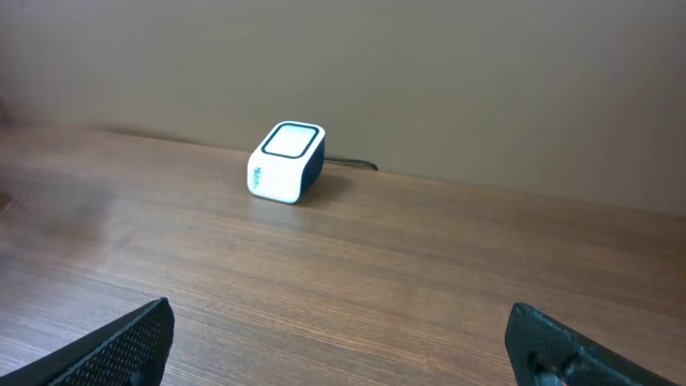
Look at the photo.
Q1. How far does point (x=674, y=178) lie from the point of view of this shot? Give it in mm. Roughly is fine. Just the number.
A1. 511

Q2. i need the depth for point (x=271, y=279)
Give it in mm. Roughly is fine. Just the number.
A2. 368

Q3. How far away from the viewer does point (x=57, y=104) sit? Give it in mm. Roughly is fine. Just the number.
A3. 776

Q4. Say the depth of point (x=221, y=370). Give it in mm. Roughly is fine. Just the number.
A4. 273

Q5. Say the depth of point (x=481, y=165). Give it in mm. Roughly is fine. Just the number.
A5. 581

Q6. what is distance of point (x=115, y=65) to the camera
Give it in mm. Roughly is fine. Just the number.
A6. 688

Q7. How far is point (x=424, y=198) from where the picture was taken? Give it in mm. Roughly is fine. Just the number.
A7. 545

